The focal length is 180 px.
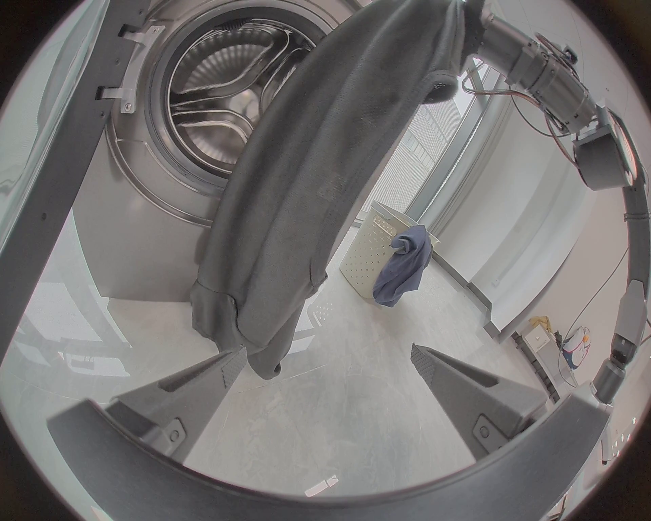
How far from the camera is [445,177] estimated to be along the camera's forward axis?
61.84 inches

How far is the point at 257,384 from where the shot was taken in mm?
317

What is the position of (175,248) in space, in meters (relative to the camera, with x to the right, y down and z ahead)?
(-0.281, -0.022, 0.268)

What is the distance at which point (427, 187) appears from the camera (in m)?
1.700

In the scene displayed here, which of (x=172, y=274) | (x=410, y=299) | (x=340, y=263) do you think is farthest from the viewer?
(x=410, y=299)

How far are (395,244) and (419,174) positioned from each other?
154.8cm

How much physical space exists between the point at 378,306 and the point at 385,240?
30.4 centimetres

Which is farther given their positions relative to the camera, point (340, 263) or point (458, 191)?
point (458, 191)

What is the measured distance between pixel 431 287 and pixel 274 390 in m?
1.381

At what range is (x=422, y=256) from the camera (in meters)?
0.561

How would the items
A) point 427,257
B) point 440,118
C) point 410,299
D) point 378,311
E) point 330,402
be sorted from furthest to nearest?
1. point 440,118
2. point 410,299
3. point 378,311
4. point 427,257
5. point 330,402

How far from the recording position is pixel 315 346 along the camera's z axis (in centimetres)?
46.5

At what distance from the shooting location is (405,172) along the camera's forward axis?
1511 millimetres

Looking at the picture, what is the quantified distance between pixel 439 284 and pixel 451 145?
1504mm

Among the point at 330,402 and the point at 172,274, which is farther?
the point at 330,402

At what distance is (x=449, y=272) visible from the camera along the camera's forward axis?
6.488 ft

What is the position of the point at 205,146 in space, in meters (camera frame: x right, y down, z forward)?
(-0.341, -0.323, 0.385)

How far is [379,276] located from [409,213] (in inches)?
62.61

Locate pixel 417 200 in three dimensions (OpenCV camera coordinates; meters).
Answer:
(1.046, -0.679, 1.805)

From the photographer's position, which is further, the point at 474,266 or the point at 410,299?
the point at 474,266

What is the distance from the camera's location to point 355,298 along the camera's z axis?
726mm

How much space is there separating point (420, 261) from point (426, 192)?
5.230 feet

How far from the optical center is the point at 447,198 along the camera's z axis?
1.623m
